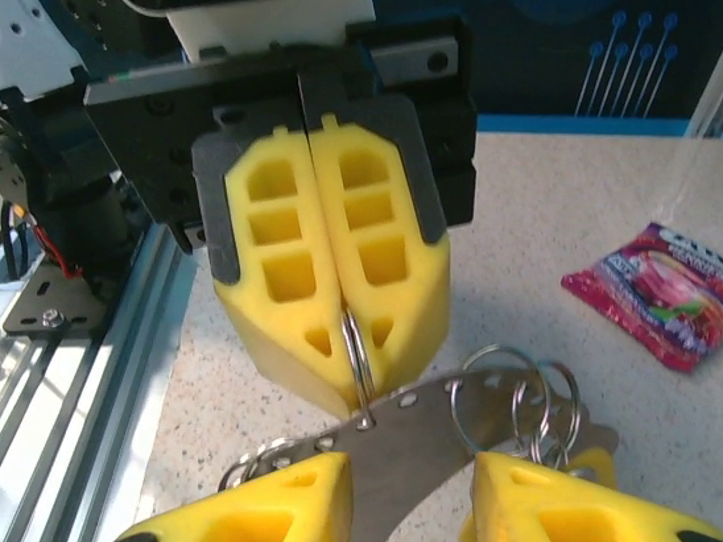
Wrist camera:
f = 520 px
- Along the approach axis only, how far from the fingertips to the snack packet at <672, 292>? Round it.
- 32 centimetres.
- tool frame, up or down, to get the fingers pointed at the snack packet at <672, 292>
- Down.
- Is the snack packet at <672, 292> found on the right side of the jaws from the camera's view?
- Yes.
